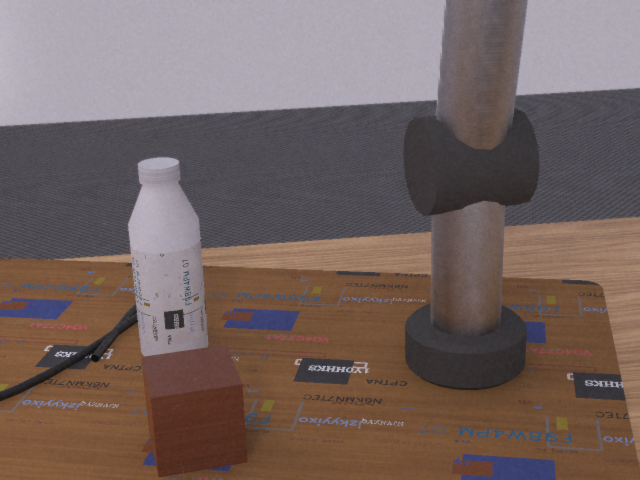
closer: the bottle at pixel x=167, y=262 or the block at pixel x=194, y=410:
the block
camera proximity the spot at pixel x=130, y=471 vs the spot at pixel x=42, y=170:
the spot at pixel x=130, y=471
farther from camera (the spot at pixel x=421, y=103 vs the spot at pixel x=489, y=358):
the spot at pixel x=421, y=103
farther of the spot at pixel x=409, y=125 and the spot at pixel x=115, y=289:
the spot at pixel x=115, y=289
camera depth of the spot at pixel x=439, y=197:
27.0 in
